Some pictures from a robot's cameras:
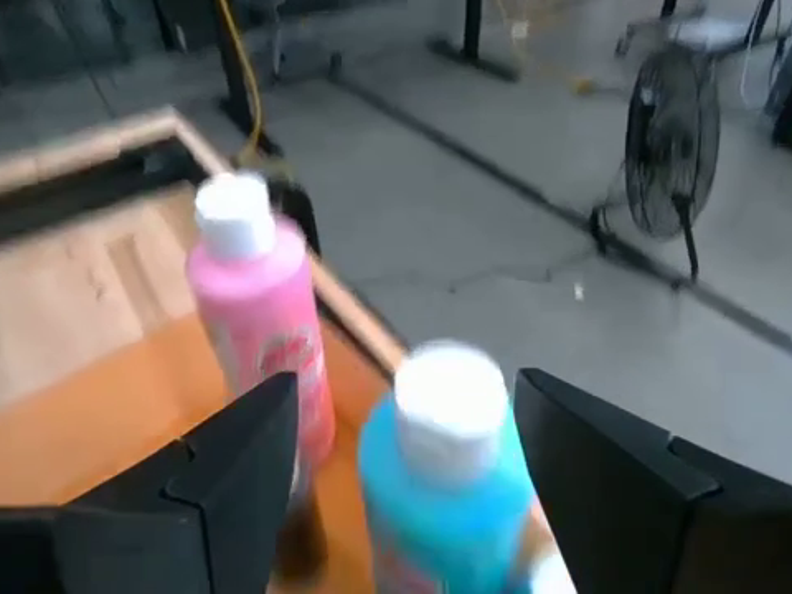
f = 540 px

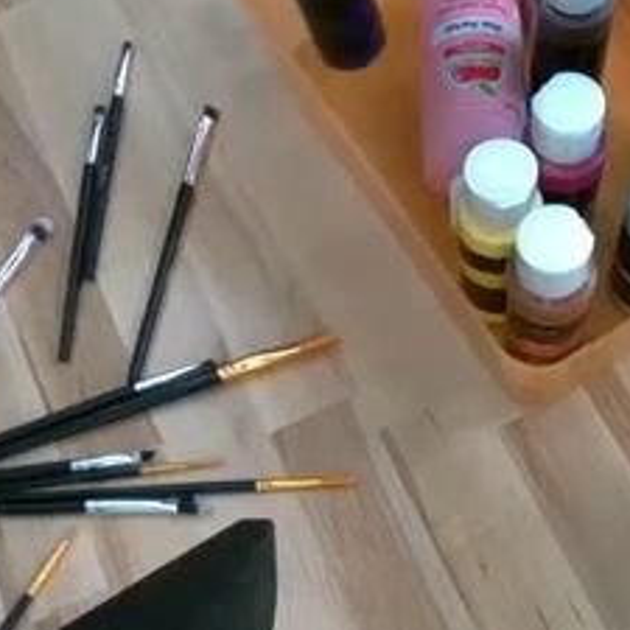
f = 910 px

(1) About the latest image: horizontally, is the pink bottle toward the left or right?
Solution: Right.
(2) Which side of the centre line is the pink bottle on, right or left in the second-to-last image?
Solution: Left.
